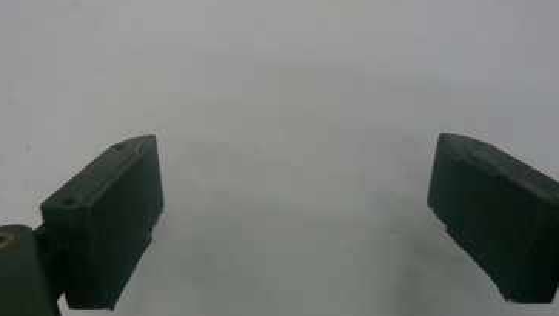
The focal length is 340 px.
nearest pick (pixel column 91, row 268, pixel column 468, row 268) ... pixel column 91, row 268
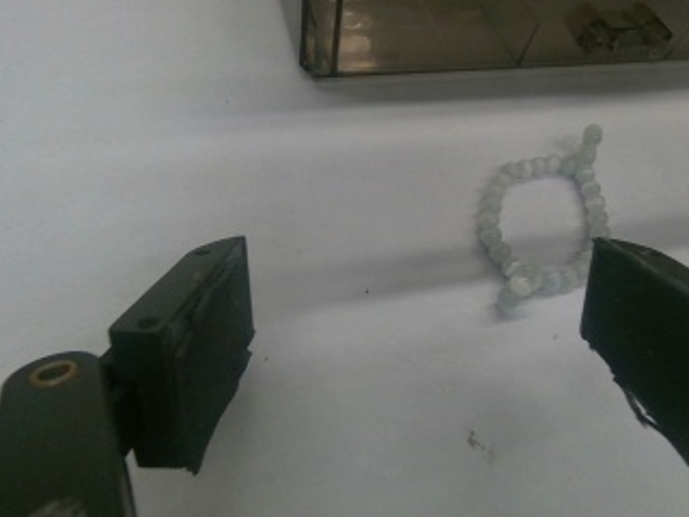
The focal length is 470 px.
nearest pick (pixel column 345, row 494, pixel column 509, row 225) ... pixel column 345, row 494
